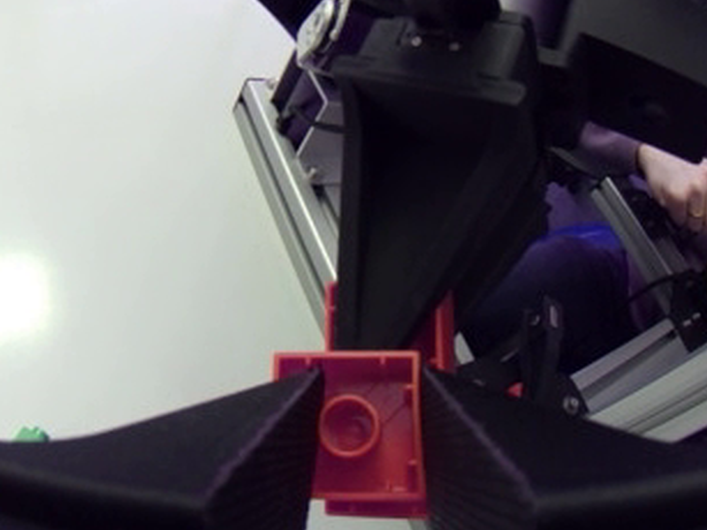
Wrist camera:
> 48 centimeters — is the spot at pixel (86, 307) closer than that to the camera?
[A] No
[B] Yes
B
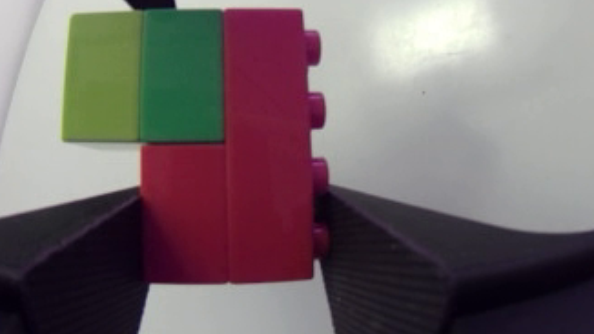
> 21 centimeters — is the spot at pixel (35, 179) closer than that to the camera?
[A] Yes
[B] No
B
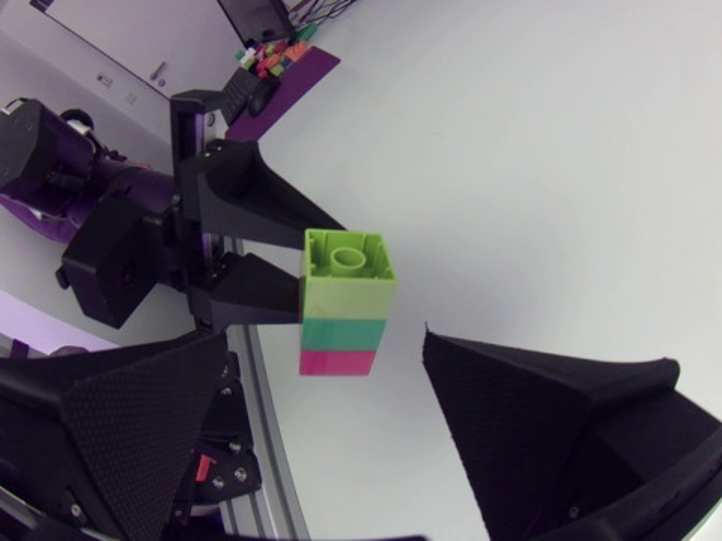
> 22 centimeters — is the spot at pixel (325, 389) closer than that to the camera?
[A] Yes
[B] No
B
